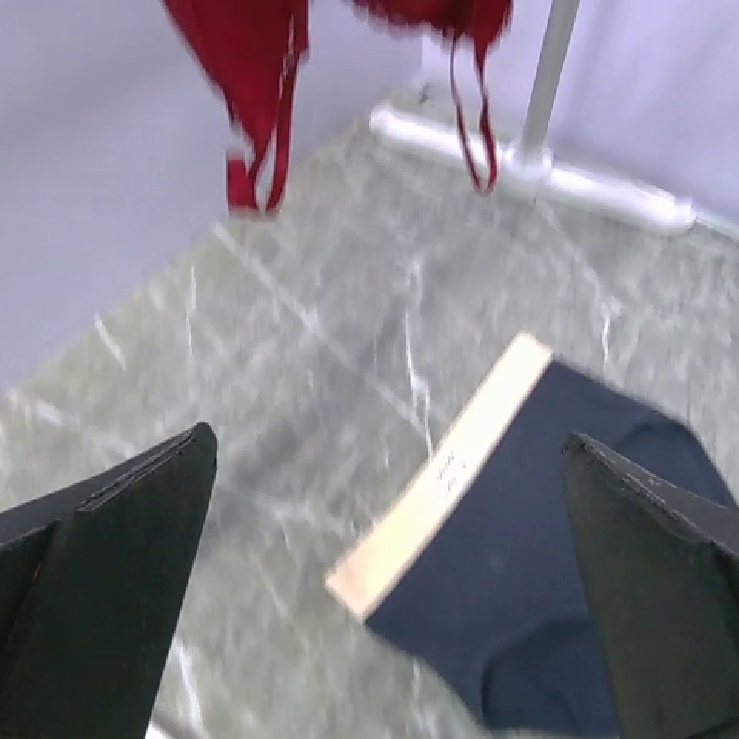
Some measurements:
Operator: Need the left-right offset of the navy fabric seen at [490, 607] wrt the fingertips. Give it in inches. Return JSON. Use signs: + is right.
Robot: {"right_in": 2.3}
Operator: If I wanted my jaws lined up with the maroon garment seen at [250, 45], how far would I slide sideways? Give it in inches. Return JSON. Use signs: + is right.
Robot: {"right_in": -2.8}
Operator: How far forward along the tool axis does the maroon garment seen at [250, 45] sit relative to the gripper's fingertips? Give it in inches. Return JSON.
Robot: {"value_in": 8.3}
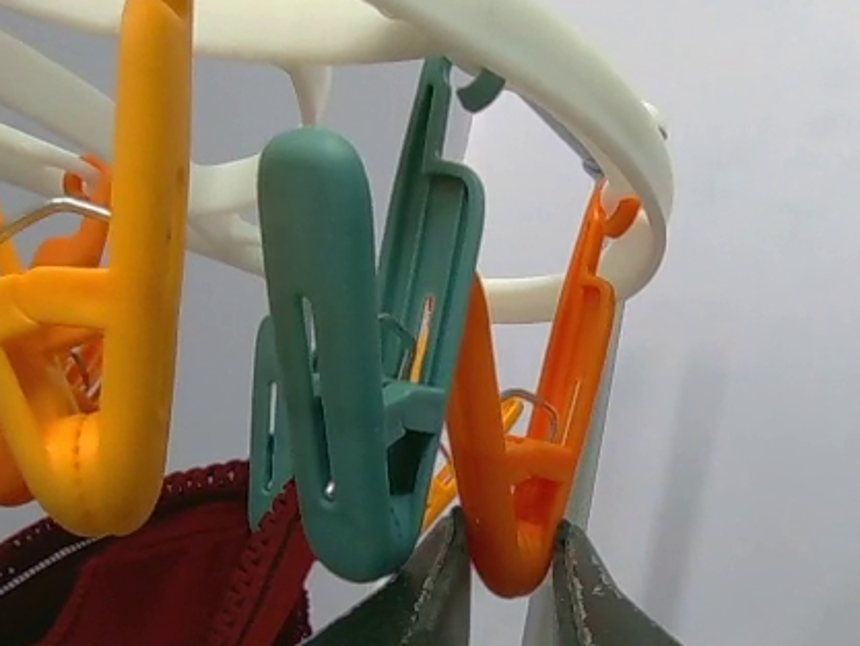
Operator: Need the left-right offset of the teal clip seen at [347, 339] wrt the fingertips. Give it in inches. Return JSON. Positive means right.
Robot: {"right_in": -0.7}
